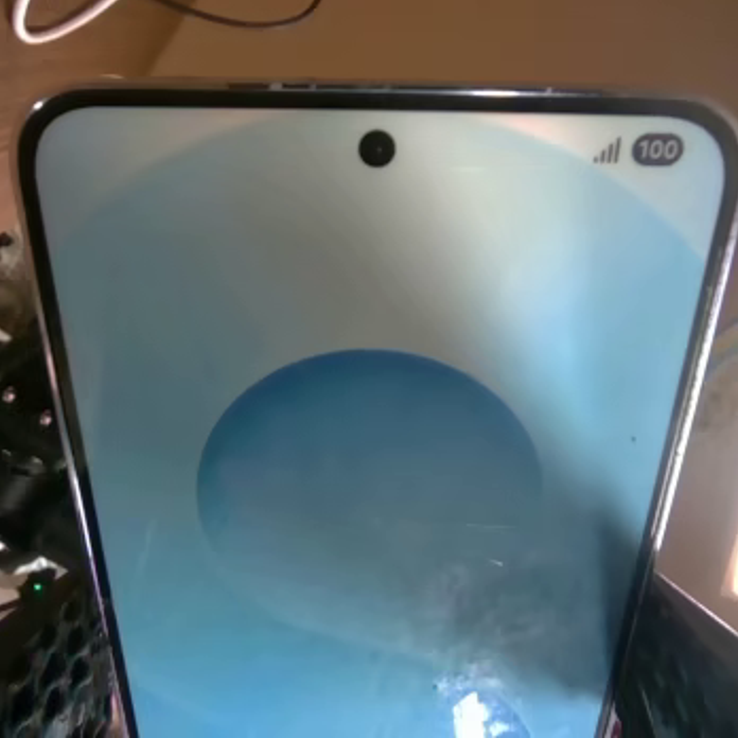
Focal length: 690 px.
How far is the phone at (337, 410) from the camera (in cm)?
8.0
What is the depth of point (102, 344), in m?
0.078
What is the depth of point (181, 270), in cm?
7.5
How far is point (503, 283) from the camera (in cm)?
7.4
